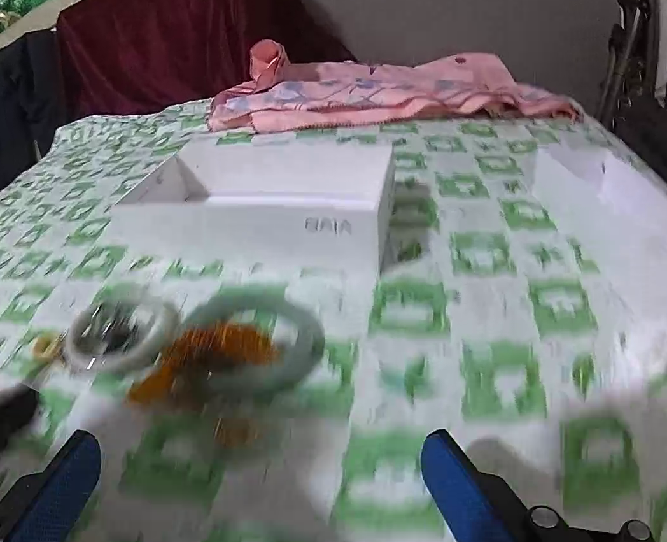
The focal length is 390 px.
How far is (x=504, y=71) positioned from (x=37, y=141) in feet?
3.541

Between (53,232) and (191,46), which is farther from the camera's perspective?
(191,46)

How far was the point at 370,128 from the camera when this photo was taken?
1.405ft

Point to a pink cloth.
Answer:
(390,90)

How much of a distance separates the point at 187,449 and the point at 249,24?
63.2 centimetres

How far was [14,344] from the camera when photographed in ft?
0.667

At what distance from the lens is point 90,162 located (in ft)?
1.602

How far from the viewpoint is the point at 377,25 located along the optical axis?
2.309 ft

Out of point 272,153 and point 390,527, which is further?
point 272,153

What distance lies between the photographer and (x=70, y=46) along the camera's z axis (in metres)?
0.563

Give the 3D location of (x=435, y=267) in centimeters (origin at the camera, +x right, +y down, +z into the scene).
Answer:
(6.2, -0.3, 23.3)

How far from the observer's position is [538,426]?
14.7 cm

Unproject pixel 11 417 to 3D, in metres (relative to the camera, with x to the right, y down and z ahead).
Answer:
(-0.121, 0.053, 0.104)

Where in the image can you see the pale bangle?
(124, 333)

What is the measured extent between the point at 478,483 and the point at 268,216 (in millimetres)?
175

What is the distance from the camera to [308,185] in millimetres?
301

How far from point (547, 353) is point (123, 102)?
0.787 meters

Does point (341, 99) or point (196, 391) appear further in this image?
point (341, 99)

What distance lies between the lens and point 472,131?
416 millimetres
